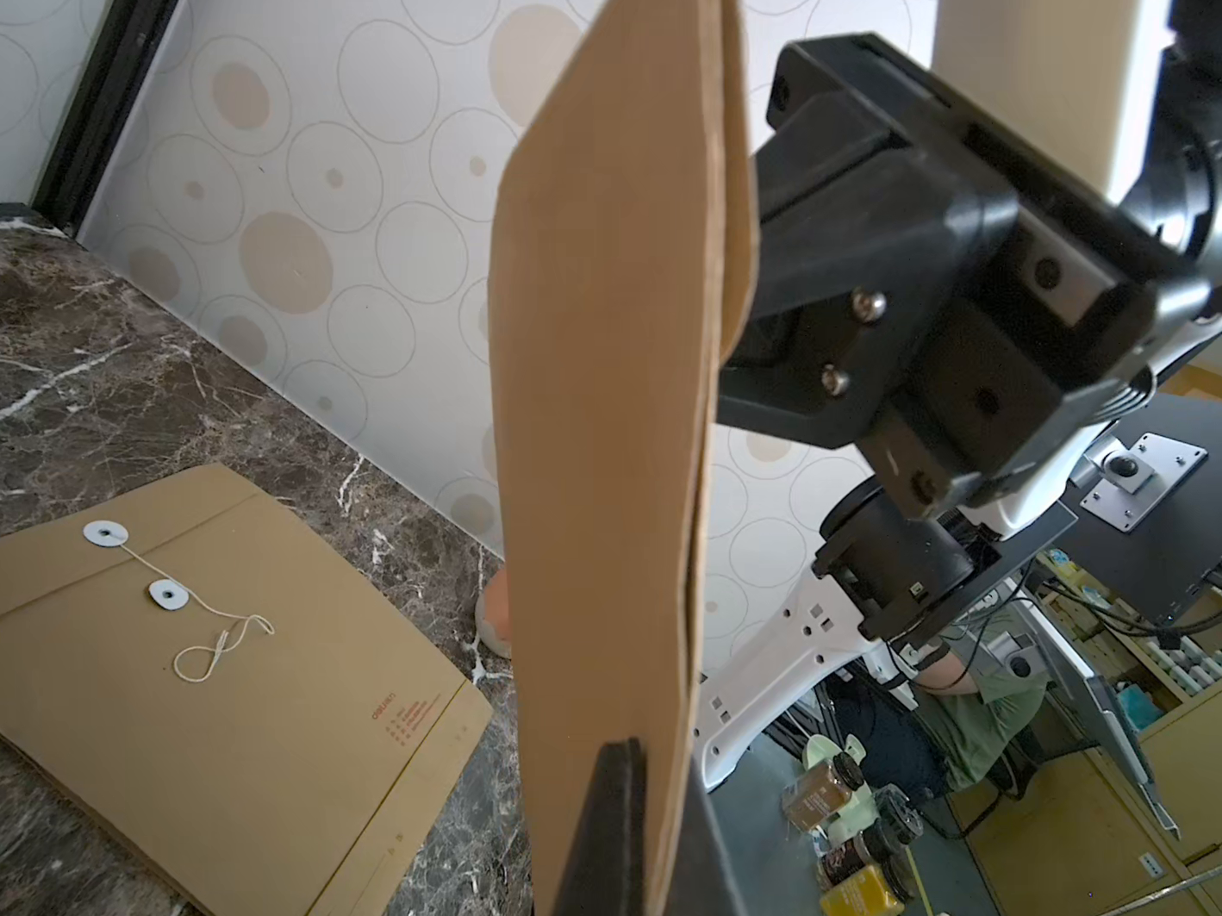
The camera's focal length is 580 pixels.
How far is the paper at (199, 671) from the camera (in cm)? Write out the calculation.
Actual size: about 33.3 cm
Edge pixels: (31, 528), (414, 854)
Size in pixels = sqrt((414 - 31)^2 + (854 - 528)^2) = 503 px
Depth = focal length * actual size / size in pixels = 580 * 33.3 / 503 = 38.4 cm
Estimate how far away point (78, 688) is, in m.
0.347
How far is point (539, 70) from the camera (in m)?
0.594
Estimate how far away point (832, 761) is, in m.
0.752
